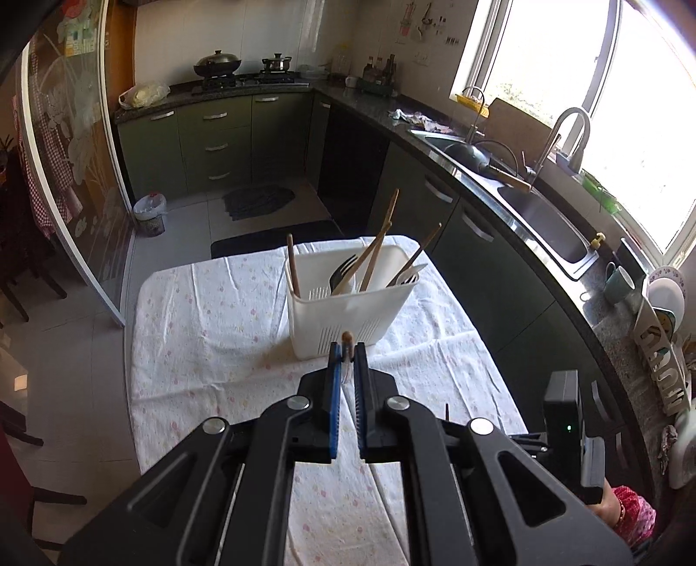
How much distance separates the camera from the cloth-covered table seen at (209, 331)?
37.8 centimeters

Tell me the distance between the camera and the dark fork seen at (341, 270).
31.9 centimeters

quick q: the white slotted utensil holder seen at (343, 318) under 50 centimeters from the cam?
yes

